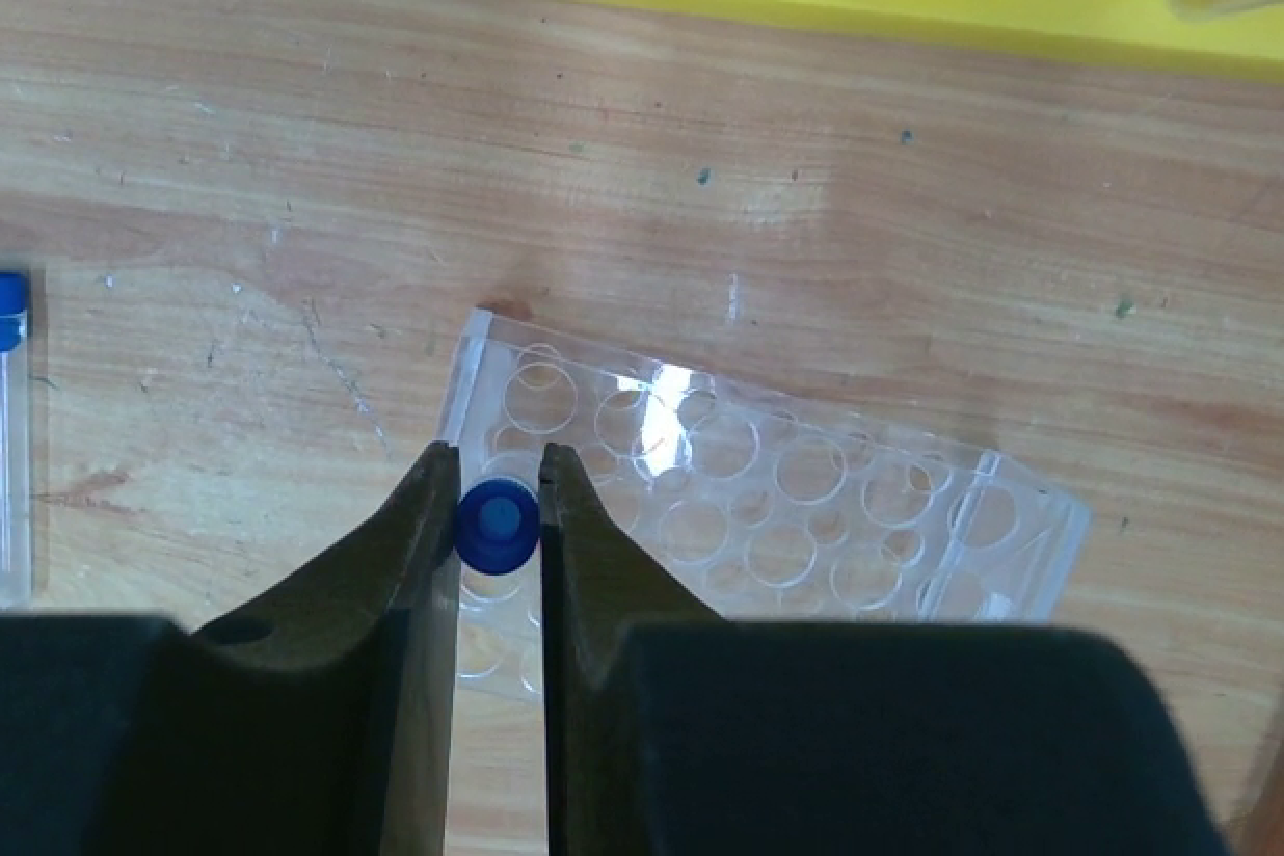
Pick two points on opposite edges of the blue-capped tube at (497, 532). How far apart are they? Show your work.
Physical size ≈ 1.4 cm
Edges: (497, 478), (497, 576)
Size in pixels = 576 − 478 = 98 px
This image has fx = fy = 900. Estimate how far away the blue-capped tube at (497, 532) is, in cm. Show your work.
Distance from the camera = focal length × physical size / size in pixels = 900 × 1.4 / 98 = 12.9 cm
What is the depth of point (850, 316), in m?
0.21
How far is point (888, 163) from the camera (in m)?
0.20
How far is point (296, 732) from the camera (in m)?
0.05
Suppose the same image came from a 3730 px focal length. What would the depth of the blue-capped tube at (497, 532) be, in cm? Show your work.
Distance from the camera = focal length × physical size / size in pixels = 3730 × 1.4 / 98 = 53.3 cm
